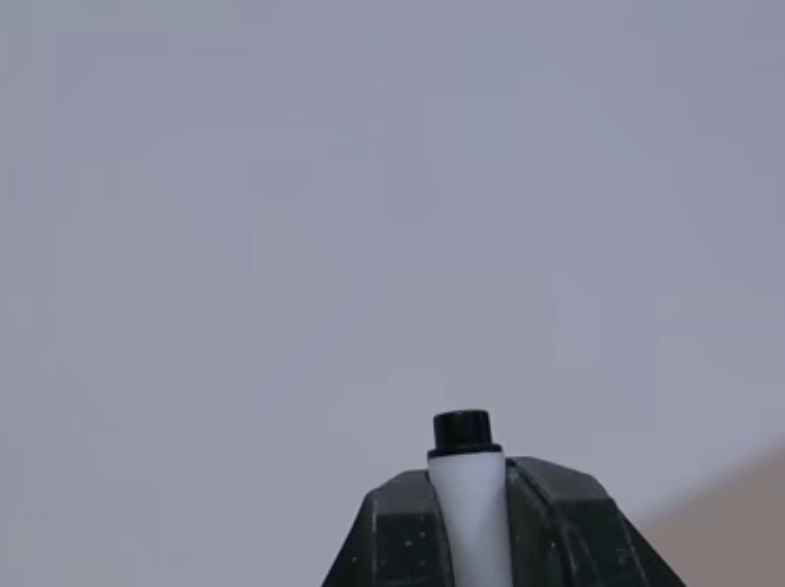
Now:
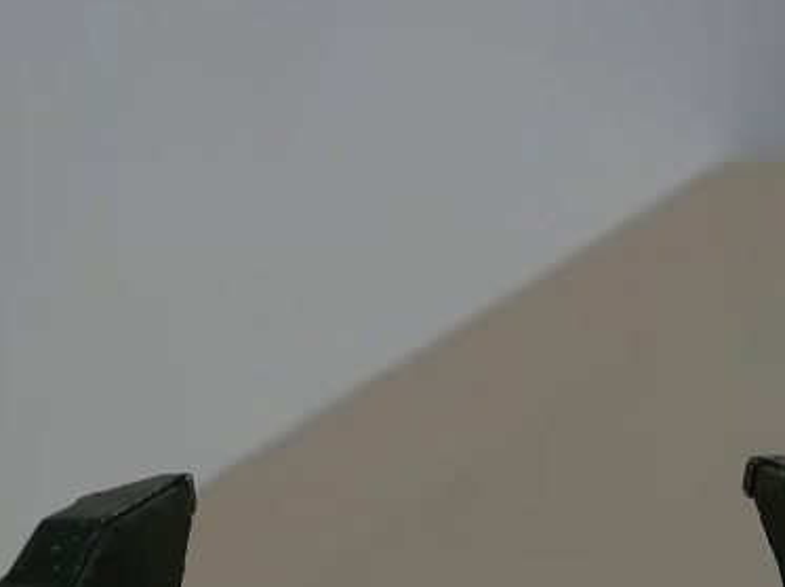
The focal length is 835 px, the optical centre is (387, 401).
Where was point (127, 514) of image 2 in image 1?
on the gripper
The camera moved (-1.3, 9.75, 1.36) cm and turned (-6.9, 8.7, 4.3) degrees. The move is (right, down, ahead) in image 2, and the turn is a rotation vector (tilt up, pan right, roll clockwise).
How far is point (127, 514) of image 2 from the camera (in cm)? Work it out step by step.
In image 1: it moves with the camera, so can't triangulate
Depth by eye ≈ 8.2 cm
